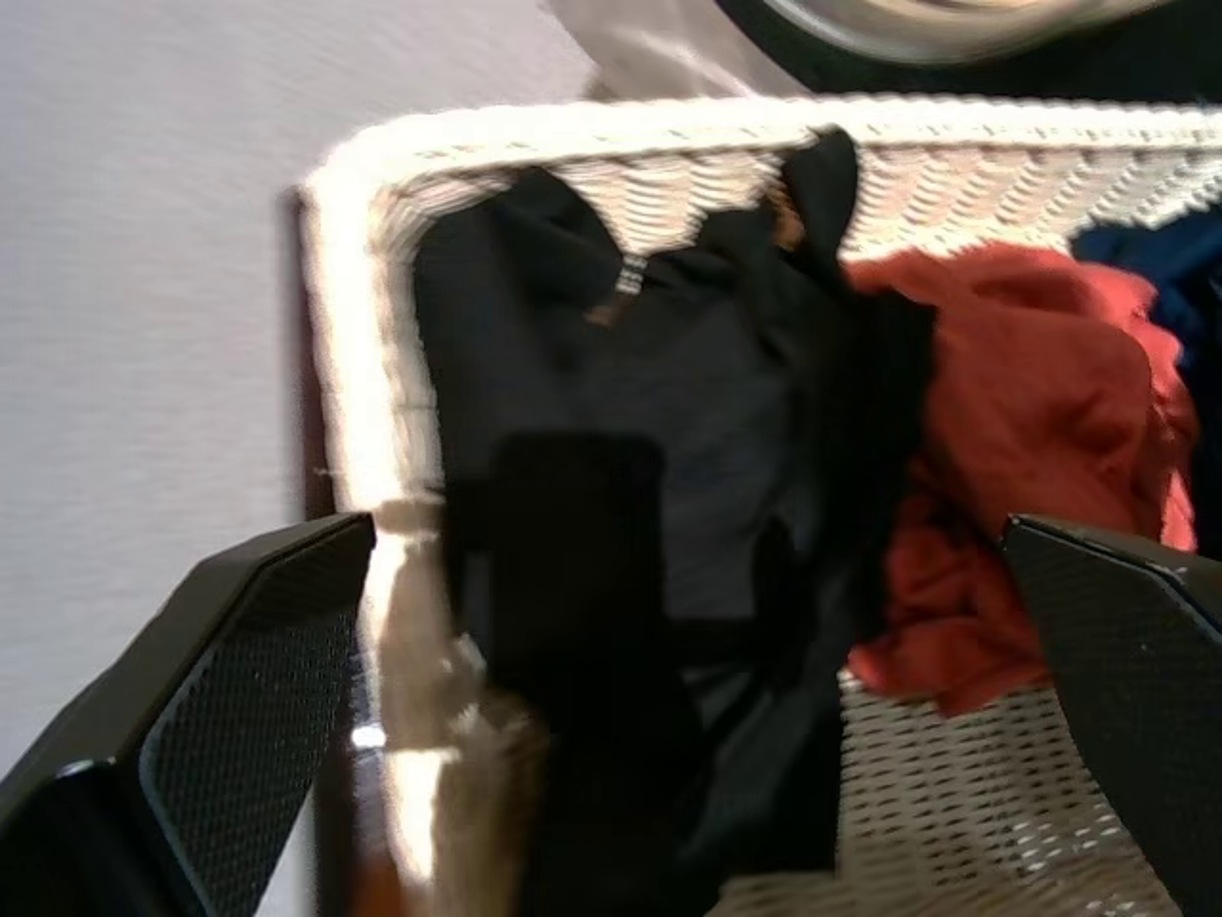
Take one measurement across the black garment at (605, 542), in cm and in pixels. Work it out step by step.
Physical span ≈ 16.0 cm
Opposite edges: (448, 562), (895, 508)
Apparent span = √((895 - 448)² + (562 - 508)²) = 450 px
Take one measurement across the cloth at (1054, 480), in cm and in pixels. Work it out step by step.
Physical span ≈ 10.7 cm
Opposite edges: (909, 480), (1184, 480)
Apparent span = 1184 - 909 = 275 px
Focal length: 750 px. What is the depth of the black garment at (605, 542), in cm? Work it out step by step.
Distance = focal length · physical span / apparent span = 750 · 16.0 / 450 = 26.7 cm
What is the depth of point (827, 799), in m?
0.254
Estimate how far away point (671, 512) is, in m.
0.246
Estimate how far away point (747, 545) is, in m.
0.253
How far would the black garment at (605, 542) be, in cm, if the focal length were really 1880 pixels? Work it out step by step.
Distance = focal length · physical span / apparent span = 1880 · 16.0 / 450 = 66.8 cm
